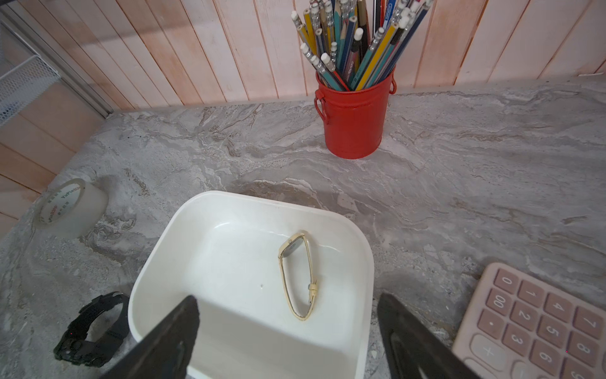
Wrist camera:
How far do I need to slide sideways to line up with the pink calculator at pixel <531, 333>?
Centering the tool tip on the pink calculator at pixel <531, 333> calls for a sideways translation of 0.207 m right.
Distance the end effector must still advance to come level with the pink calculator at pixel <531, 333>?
Along the tool axis, the pink calculator at pixel <531, 333> sits beyond the tool tip by 0.050 m.
